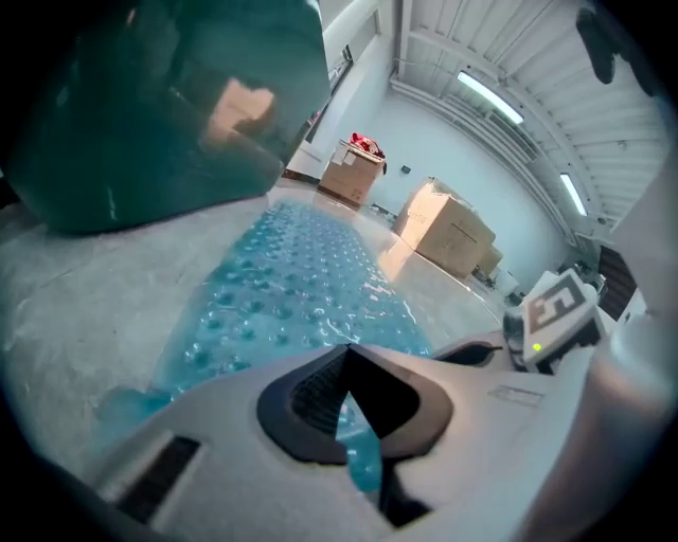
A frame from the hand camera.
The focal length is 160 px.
Tell me: the spot at (x=469, y=249) or the spot at (x=394, y=179), which is nearer the camera? -> The spot at (x=469, y=249).
Is the gap between the camera and the spot at (x=332, y=131) smaller than 69 cm? -> No.
Distance between the spot at (x=269, y=296) and the spot at (x=332, y=131) please
Use cm. -> Around 222.6 cm.
What is the distance between the camera and the spot at (x=270, y=160) in cm? -> Around 47.8 cm.
Estimate how far from the lens the spot at (x=460, y=144) is. Use cm. -> Around 228.3 cm.
From where this photo was taken, how far away is the spot at (x=227, y=151) in cm? -> Around 27.0 cm.
what's the real distance the spot at (x=394, y=179) to the spot at (x=460, y=144)
Use cm. -> Around 160.1 cm.
what is distance of the spot at (x=269, y=296) to the camera
Use cm. -> Around 22.4 cm.
